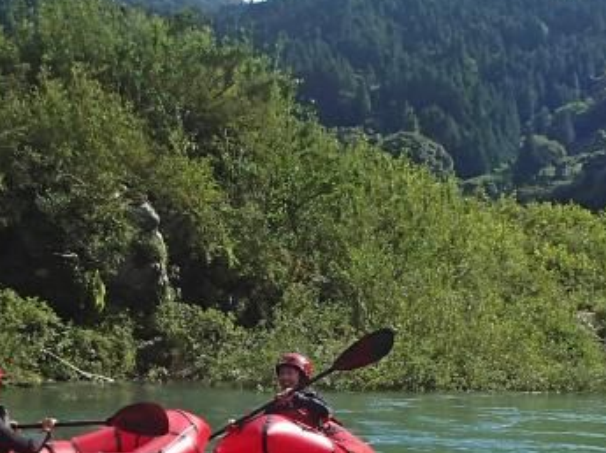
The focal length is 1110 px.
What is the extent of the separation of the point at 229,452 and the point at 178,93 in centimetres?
1392

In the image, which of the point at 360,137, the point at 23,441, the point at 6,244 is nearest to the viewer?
the point at 23,441

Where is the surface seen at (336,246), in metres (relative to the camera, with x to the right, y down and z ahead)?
(0.56, 0.35, 19.55)

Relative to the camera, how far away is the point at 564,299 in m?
20.5

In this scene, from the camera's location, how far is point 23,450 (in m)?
7.18

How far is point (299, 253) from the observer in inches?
770

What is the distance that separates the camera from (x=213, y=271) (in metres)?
19.0

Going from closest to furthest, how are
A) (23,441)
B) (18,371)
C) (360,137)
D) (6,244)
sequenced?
1. (23,441)
2. (18,371)
3. (6,244)
4. (360,137)

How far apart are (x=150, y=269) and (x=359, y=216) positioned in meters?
4.25

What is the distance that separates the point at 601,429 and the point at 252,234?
8.18 meters

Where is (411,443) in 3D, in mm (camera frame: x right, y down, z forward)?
(1016, 2050, 10694)

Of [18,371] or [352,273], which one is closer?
[18,371]

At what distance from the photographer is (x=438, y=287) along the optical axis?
18.8 meters

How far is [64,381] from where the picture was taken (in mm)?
15260

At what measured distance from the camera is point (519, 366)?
54.4ft

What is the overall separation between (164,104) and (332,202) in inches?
145

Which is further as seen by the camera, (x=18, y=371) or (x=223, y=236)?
(x=223, y=236)

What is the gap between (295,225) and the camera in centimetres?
1985

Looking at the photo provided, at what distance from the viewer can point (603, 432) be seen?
1190cm

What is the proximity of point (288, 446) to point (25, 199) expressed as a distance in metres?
11.0

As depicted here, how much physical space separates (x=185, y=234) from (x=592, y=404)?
727cm

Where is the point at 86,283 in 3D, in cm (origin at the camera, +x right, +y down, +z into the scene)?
(-336, 89, 1711)

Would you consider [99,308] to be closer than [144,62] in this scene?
Yes
